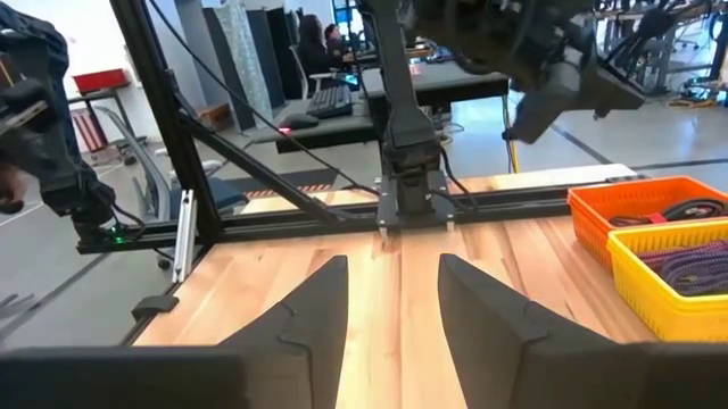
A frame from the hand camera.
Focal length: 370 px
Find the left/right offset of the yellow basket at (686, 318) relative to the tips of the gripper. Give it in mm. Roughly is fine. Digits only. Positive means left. -263
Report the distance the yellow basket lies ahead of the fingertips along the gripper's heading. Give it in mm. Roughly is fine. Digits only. 159
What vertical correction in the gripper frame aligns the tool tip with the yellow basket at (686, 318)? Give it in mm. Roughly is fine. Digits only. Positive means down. 140
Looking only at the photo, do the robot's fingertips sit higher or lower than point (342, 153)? lower
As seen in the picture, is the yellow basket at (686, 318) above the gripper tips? no
